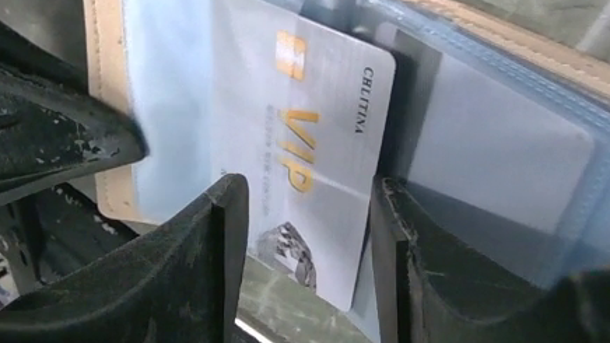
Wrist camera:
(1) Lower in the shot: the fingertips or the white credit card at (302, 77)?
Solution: In the shot, the fingertips appear lower than the white credit card at (302, 77).
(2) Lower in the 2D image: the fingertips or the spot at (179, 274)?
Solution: The spot at (179, 274) is lower in the 2D image.
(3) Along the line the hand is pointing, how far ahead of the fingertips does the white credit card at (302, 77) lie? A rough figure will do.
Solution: About 2 cm, forward only.
